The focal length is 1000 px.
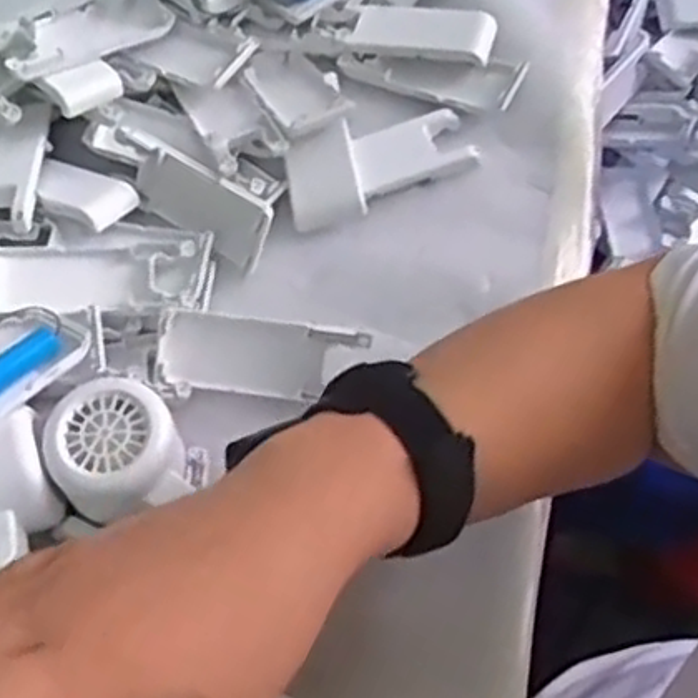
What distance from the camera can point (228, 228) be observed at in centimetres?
52.7

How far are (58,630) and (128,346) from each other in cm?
23.9

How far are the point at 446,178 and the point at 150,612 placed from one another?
328mm

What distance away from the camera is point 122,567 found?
29.8cm

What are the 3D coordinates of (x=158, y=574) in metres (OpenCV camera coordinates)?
(-0.056, 0.067, 0.297)

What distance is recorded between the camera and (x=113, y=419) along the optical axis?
1.451ft

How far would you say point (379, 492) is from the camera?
0.325m

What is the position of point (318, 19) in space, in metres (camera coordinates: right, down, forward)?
(-0.018, -0.194, 0.583)

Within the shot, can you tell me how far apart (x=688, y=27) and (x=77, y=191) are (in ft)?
1.575

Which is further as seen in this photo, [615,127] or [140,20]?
[615,127]

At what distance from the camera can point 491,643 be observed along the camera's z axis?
0.527m

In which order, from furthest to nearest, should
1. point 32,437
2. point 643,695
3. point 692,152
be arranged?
point 692,152 > point 643,695 > point 32,437

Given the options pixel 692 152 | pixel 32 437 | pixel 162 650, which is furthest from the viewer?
pixel 692 152

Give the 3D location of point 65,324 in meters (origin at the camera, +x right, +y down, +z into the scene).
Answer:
(-0.135, -0.011, 0.470)

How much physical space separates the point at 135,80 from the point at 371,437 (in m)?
0.305

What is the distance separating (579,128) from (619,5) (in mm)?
274

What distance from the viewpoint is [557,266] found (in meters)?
0.525

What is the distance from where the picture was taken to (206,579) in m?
0.301

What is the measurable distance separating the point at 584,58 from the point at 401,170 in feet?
0.451

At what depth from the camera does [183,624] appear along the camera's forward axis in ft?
0.966

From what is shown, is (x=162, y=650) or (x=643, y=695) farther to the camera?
(x=643, y=695)

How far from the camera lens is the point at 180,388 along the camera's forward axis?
0.493 metres
